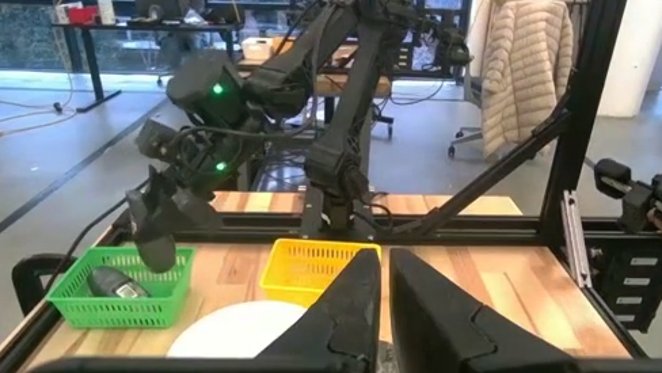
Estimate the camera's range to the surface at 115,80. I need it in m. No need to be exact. about 4.48 metres
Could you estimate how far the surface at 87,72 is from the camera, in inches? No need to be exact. about 177 inches
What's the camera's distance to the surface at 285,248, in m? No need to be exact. about 0.65 metres
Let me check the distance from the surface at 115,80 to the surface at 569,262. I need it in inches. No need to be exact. about 186 inches
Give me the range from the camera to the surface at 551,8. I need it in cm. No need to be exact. about 271 centimetres
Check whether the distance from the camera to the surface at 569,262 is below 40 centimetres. no
